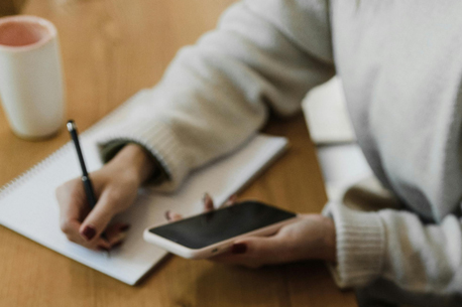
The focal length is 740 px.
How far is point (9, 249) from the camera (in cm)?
67.4
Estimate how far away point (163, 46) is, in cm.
98.7
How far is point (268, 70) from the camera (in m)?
0.863
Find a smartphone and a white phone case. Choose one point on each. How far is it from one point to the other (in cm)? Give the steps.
Smartphone: pixel (218, 229), depth ~ 66.3 cm
White phone case: pixel (210, 248), depth ~ 62.8 cm
Gap in the image plane ~ 1.3 cm
Depth gap = 66.3 - 62.8 = 3.5 cm
Total distance = sqrt(gap in the image plane**2 + depth gap**2) = sqrt(1.3**2 + 3.5**2) = 3.7 cm
